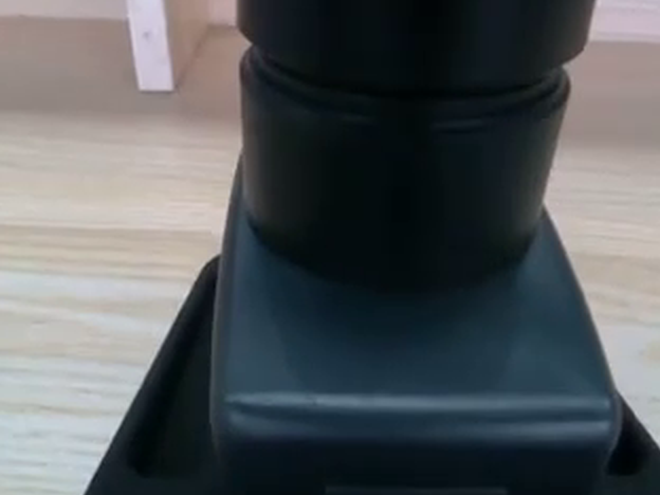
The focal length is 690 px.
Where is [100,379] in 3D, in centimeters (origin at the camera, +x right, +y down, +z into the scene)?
(-7.6, 4.4, 22.9)

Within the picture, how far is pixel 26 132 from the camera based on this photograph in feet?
1.192

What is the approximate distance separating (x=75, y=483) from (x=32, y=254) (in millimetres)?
118

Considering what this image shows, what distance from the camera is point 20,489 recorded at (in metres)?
0.194

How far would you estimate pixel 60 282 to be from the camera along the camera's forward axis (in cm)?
26.9

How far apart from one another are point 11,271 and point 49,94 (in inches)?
6.09

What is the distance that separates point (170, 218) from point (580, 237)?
171 millimetres

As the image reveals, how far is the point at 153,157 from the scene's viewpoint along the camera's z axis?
0.340 metres

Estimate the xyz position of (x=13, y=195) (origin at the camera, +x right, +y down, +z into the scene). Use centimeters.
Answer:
(-14.4, -2.3, 31.9)

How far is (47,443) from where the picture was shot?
208mm

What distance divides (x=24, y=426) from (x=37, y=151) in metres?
0.179

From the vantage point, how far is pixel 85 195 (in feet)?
1.041

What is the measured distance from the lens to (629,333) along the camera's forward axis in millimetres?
246

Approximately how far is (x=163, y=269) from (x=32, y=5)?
0.924 ft

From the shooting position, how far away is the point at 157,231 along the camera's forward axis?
29.4 centimetres

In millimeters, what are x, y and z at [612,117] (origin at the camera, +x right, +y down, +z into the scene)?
(144, -66, 369)

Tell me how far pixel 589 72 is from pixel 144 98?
246mm

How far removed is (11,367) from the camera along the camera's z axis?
0.765ft
